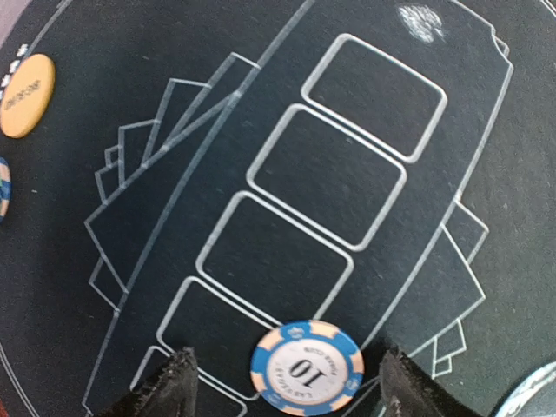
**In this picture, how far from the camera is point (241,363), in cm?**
The depth is 9.8 cm.

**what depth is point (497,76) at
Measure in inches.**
Estimated at 3.5 in.

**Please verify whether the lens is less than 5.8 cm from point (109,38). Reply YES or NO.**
NO

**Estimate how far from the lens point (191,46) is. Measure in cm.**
The depth is 10.0 cm.

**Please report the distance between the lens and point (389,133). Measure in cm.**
9.4 cm or so.

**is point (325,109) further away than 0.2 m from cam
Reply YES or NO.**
NO

